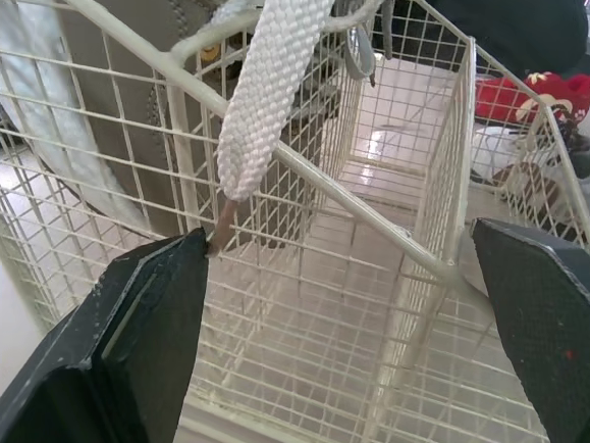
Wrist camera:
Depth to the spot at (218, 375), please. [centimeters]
19
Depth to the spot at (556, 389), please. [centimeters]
7
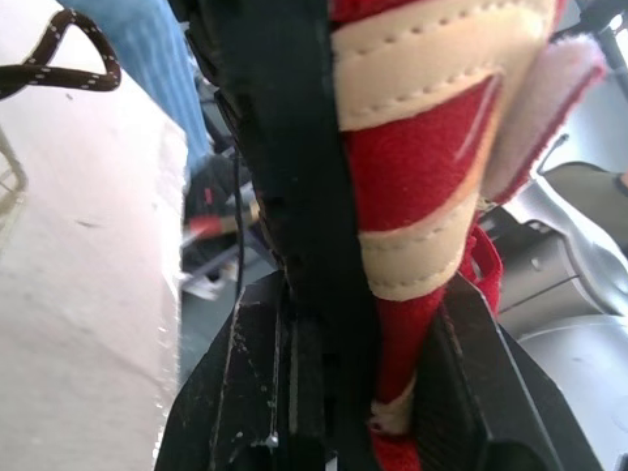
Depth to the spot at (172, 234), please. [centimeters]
52
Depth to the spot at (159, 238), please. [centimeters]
49
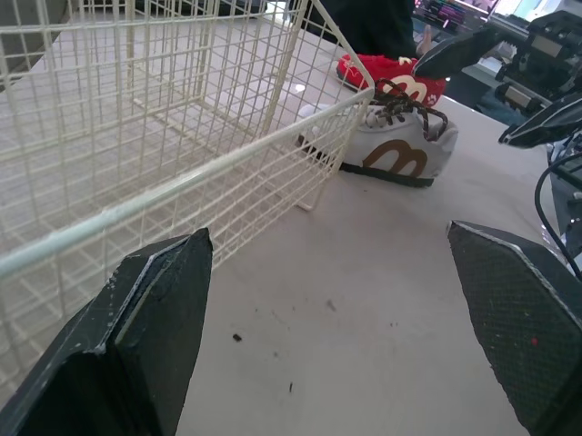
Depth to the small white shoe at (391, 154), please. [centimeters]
36
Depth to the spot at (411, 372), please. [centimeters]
21
